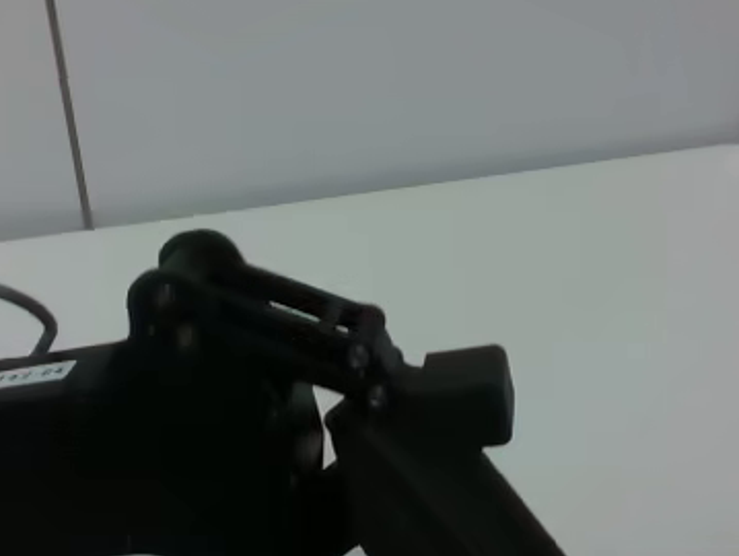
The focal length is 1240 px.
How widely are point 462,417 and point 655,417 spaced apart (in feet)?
0.981

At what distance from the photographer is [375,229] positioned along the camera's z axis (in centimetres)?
68.5

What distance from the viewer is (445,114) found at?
72.0 centimetres

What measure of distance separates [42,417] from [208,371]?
37mm

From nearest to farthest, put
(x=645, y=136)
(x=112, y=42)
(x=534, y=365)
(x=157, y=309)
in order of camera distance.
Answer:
(x=157, y=309) → (x=534, y=365) → (x=112, y=42) → (x=645, y=136)

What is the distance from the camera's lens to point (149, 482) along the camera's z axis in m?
0.267

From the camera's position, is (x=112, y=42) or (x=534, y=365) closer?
(x=534, y=365)

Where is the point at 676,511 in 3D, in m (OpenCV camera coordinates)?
(0.120, 0.091, 0.486)

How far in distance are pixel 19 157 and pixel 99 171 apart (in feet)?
0.140

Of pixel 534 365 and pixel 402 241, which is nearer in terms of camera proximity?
pixel 534 365

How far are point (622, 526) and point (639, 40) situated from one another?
0.345m

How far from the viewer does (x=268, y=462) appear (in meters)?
0.263

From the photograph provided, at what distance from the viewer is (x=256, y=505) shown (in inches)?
10.52

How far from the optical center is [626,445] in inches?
20.48

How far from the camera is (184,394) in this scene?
0.258 m

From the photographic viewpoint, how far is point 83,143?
2.216ft

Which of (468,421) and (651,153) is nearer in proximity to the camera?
(468,421)

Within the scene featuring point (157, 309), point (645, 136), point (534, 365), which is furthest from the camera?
point (645, 136)

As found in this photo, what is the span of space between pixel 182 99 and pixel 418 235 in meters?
0.148

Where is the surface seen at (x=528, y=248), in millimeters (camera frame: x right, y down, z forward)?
(85, -16, 665)

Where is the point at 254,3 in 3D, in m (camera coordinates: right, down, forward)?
(-0.060, -0.144, 0.659)

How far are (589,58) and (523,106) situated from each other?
0.150 ft

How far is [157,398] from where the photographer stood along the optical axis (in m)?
0.259
